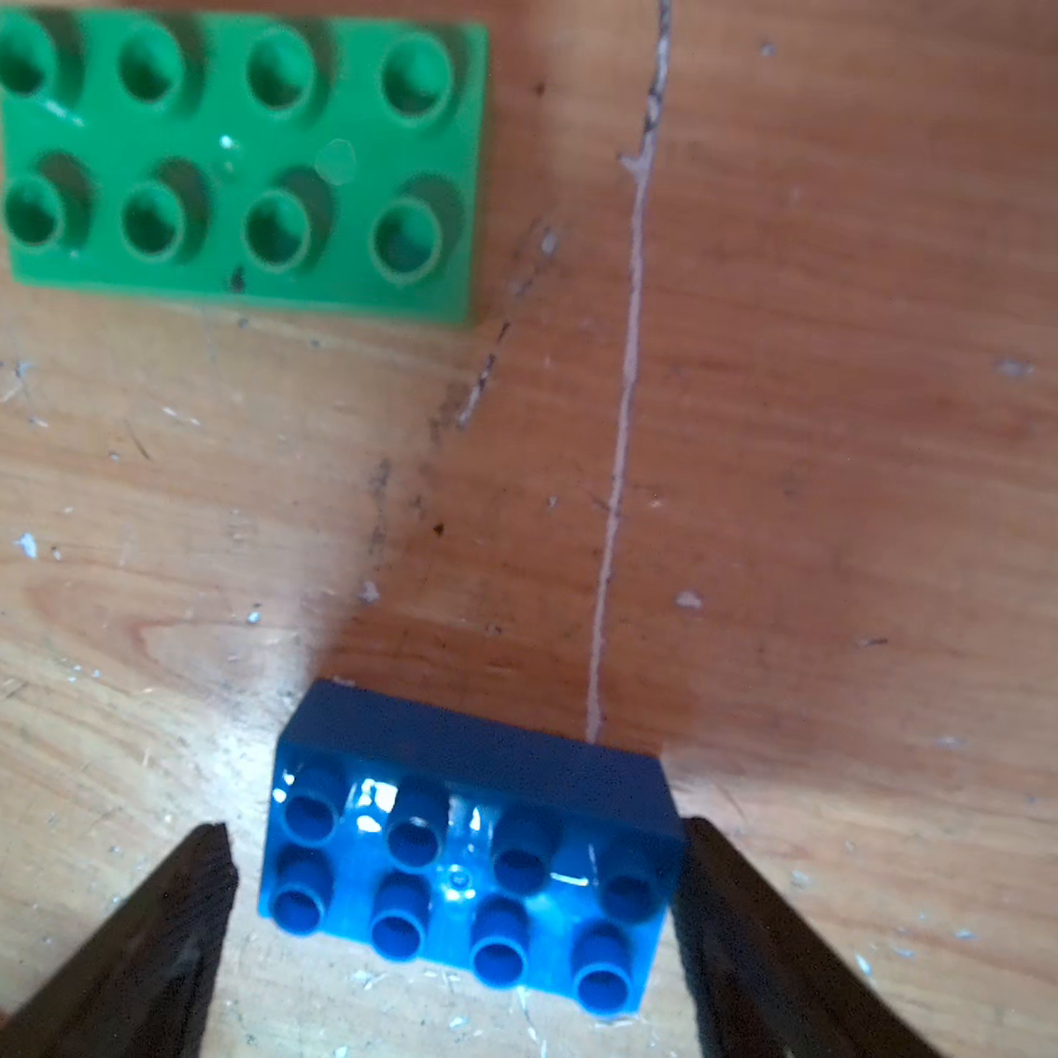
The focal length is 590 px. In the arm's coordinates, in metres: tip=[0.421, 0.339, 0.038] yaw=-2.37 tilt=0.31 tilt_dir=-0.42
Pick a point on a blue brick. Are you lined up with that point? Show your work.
Blue brick: pixel (469, 860)
Going straight down, the gripper lands at: (459, 855)
Gap right in the picture ≈ 0.002 m
Gap up in the picture ≈ 0.002 m
Picture right, in the arm's axes = (cos(yaw), sin(yaw)) = (cos(-2.37), sin(-2.37)) = (-0.717, -0.697)
Picture up, in the arm's axes = (-sin(yaw), cos(yaw)) = (0.697, -0.717)
Move = gap right * picture right + gap up * picture up = 0.002 * (-0.717, -0.697) + 0.002 * (0.697, -0.717) = (0.000, -0.003) m
New position = tip + move = (0.421, 0.339) + (0.000, -0.003) = (0.421, 0.336) m
Length of the move = sqrt(0.000^2 + (-0.003)^2) = 0.003 m
Lined up (within 0.02 m)? 0.003 < 0.02, so yes
